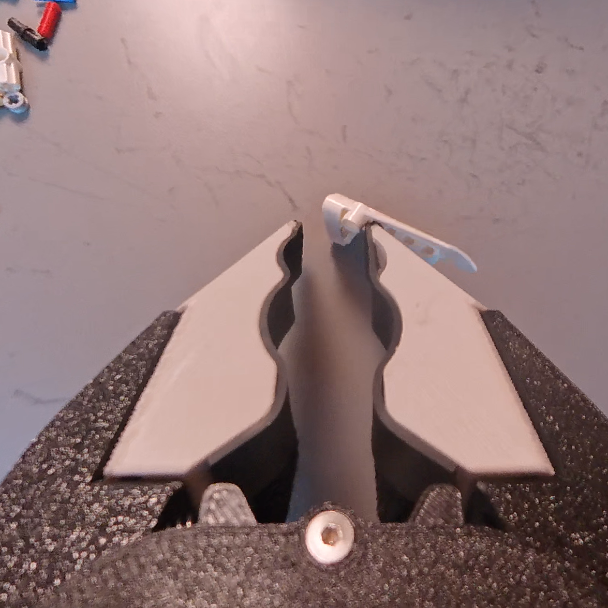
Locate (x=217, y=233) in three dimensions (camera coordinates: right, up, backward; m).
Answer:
(-0.032, 0.029, -0.164)

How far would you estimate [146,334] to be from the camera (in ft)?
0.309

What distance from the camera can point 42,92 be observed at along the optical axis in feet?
0.567

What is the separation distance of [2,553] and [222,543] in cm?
2.9

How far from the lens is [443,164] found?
0.166 metres

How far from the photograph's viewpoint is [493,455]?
6.5cm

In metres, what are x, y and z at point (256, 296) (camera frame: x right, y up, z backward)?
(-0.010, 0.003, -0.102)

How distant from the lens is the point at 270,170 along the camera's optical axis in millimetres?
167

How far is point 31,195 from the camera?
0.167 metres

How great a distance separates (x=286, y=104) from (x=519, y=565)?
0.171m

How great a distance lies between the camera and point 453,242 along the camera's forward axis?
0.532 ft

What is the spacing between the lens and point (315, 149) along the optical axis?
0.168 meters

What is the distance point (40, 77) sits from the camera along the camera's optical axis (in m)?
0.174

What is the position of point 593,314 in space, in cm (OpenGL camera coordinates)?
(11.6, -0.3, -15.6)
